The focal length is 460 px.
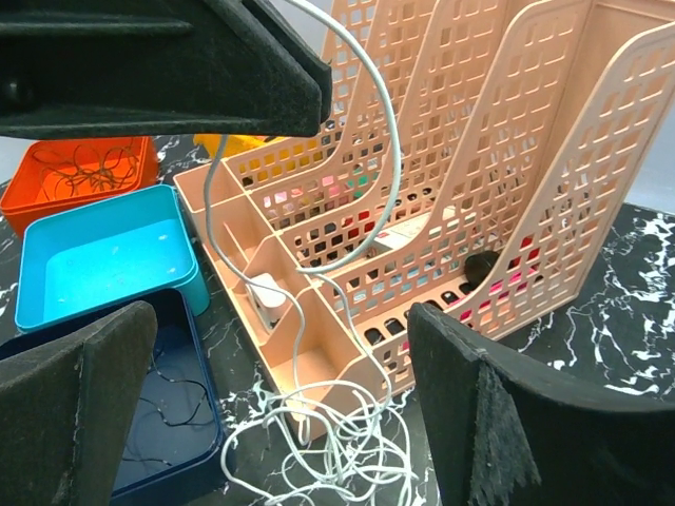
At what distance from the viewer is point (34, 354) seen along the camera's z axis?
9.2cm

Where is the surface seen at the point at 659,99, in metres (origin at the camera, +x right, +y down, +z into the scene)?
(0.220, -0.105, 0.330)

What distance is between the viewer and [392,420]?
39.8cm

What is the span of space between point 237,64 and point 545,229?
0.337 metres

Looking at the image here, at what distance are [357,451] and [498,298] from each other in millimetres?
180

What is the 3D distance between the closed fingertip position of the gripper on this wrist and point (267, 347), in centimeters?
27.6

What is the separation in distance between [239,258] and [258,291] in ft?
0.246

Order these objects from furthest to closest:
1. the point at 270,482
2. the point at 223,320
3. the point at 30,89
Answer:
1. the point at 223,320
2. the point at 270,482
3. the point at 30,89

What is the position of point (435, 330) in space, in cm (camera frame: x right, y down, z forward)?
(2.5, 2.0, 12.1)

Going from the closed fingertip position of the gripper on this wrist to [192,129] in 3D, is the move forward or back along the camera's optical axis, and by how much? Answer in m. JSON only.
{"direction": "back", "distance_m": 0.037}

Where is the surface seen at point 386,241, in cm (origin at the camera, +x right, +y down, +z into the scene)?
(5.0, -1.1, 48.8)

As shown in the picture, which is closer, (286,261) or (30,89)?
(30,89)

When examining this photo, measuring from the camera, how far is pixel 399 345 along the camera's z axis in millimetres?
363

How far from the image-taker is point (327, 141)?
619mm

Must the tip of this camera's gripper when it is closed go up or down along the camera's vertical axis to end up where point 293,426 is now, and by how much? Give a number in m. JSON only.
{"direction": "down", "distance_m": 0.126}

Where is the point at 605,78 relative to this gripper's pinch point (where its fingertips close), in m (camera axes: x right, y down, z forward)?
(0.180, -0.124, 0.138)

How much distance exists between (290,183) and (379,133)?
4.81 inches

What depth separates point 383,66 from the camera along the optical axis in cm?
49.0

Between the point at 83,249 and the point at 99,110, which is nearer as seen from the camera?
the point at 99,110

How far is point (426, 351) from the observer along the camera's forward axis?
0.130 meters

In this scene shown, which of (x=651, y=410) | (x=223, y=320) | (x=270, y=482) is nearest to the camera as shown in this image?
(x=651, y=410)

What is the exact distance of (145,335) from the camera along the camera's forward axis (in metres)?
0.135

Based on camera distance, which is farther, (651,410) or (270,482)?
(270,482)

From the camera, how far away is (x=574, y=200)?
0.363 metres

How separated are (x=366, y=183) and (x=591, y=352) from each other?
30.5 cm

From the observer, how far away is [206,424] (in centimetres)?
39.5

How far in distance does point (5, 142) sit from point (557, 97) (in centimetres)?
80.5
